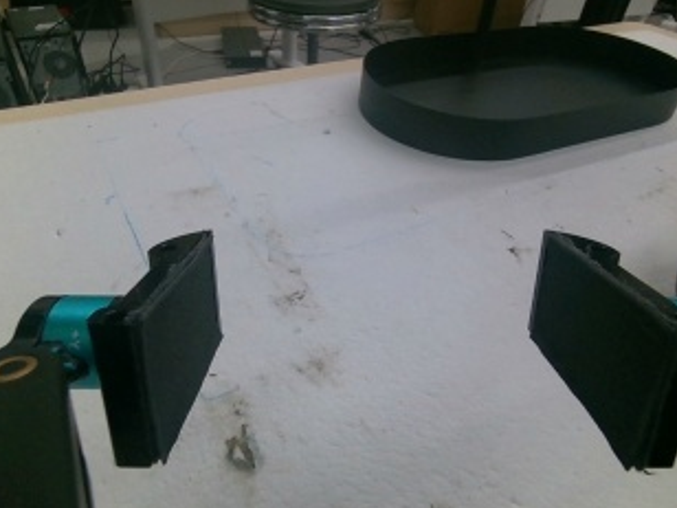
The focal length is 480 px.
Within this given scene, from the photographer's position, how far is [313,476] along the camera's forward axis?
0.511 ft

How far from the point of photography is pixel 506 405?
0.18m

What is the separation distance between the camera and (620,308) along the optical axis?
0.260 ft

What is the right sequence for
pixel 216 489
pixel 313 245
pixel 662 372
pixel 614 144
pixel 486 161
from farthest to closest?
pixel 614 144
pixel 486 161
pixel 313 245
pixel 216 489
pixel 662 372

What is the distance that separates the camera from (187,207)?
0.26m

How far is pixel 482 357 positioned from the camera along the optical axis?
0.20 m

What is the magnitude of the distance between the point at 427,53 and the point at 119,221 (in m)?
0.30

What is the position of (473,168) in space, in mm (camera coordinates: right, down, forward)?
(88, -56, 313)

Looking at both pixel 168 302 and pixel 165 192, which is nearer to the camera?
pixel 168 302

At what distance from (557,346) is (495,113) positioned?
0.32 meters

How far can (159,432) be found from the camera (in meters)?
0.07

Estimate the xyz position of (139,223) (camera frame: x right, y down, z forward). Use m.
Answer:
(-0.104, -0.016, 0.248)

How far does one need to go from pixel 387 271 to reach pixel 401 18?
2.86 metres

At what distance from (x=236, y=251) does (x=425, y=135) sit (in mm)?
155

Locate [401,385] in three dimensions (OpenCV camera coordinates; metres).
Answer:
(0.024, 0.051, 0.185)

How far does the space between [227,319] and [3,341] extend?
3.47 inches

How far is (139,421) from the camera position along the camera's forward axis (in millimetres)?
72

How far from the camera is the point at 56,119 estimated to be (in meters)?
0.33

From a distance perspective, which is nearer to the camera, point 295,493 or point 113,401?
point 113,401

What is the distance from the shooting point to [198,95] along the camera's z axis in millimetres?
371

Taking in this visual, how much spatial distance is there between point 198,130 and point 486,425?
259mm

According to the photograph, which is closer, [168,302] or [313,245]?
[168,302]

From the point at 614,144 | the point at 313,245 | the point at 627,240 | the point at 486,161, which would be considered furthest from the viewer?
the point at 614,144
